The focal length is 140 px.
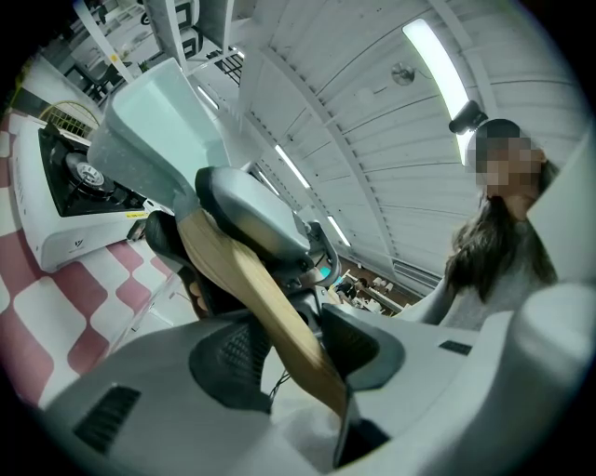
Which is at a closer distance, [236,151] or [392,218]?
[392,218]

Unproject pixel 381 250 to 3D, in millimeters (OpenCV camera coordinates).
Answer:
(2403, 341, 3665)

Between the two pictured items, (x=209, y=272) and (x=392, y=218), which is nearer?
(x=209, y=272)

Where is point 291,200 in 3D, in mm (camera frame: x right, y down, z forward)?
(-239, -1504, 5382)

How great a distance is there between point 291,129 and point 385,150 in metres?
2.01

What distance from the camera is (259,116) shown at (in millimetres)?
2886

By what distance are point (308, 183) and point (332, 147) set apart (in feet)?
4.03

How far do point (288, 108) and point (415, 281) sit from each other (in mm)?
4648

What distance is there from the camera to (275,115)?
251.1cm

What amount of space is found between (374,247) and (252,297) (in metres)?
4.47

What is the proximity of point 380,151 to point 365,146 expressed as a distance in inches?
9.65

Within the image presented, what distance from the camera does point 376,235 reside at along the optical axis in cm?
336.2

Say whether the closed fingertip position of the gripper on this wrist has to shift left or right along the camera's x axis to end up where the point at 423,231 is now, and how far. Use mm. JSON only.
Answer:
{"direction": "right", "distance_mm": 2244}

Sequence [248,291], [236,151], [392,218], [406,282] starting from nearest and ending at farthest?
[248,291] < [392,218] < [406,282] < [236,151]

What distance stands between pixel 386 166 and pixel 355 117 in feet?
2.75

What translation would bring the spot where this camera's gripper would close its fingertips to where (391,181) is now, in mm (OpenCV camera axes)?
(1478, -953, 1776)

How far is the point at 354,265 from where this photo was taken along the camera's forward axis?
14.246 ft

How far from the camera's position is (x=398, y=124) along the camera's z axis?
1142mm

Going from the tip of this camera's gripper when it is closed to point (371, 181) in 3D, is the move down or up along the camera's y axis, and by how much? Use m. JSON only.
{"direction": "up", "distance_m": 1.070}

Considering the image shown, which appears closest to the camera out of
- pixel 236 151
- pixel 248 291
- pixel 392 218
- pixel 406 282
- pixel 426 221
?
pixel 248 291

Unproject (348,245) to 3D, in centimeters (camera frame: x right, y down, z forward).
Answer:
(170.7, 24.0, 449.3)

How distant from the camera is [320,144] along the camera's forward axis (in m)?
2.40

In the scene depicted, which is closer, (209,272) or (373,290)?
(209,272)

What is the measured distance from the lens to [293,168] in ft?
10.36

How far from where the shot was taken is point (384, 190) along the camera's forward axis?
2.14 meters

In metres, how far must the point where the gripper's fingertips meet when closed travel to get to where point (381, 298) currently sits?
3.97

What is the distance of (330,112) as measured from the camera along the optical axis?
1.67 metres
